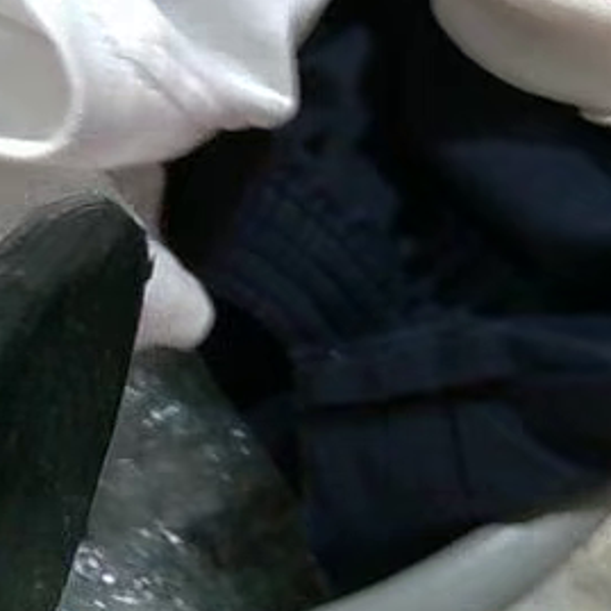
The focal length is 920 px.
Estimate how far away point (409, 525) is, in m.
0.190
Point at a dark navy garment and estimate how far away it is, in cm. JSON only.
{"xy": [466, 280], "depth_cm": 23.5}
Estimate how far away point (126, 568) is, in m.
0.224
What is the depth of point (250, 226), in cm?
22.6
